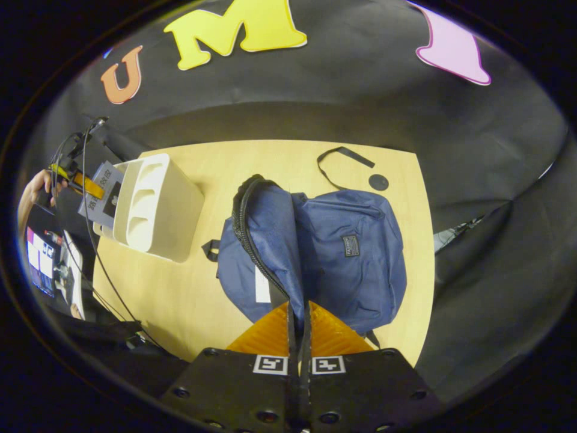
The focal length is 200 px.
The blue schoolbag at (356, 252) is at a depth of 36.7 cm.
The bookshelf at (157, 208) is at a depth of 33.6 cm.
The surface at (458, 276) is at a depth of 61.8 cm.
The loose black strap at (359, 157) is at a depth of 51.7 cm.
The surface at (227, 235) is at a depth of 44.7 cm.
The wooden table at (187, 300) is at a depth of 40.9 cm.
